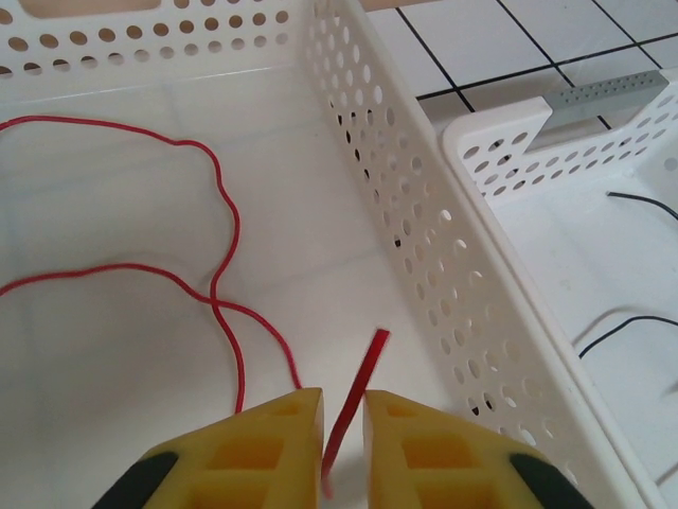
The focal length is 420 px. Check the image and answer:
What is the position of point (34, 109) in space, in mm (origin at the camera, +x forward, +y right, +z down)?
(245, -178, -87)

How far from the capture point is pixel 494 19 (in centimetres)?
35.9

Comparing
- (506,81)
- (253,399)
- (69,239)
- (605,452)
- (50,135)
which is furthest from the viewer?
(506,81)

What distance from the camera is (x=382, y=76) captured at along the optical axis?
197 mm

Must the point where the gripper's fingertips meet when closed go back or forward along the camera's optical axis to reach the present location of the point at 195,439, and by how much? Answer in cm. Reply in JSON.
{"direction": "back", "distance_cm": 2.5}

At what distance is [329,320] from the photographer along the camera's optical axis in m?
0.218

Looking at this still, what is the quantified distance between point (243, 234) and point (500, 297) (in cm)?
13.9

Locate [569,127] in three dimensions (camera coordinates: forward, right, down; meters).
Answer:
(0.228, 0.128, -0.071)

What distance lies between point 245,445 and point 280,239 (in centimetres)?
16.8

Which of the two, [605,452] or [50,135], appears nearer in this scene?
[605,452]

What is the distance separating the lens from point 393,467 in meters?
0.061

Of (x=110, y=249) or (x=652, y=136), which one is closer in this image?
(x=110, y=249)

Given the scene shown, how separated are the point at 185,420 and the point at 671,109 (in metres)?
0.312

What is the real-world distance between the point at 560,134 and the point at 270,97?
7.06 inches

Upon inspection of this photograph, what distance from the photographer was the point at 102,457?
17.8 centimetres

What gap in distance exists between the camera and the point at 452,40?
33.8 cm

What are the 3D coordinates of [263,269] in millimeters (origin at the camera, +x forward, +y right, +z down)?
(225, -39, 7)

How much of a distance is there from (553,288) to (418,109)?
13.7 centimetres

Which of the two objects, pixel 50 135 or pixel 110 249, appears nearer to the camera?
pixel 110 249

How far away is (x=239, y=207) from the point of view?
0.785 feet

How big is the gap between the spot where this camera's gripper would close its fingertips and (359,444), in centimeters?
11.3

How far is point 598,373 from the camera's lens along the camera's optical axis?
0.225m

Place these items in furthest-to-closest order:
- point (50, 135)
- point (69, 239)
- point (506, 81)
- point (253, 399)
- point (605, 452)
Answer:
point (506, 81) > point (50, 135) > point (69, 239) > point (253, 399) > point (605, 452)

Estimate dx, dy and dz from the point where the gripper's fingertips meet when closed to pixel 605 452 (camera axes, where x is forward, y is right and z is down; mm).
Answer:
(36, 82, 27)

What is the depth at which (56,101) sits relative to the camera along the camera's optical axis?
24.8cm

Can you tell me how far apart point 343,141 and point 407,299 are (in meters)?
0.105

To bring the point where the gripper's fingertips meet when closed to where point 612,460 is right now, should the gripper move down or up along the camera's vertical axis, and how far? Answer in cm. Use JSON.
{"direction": "down", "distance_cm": 2.9}
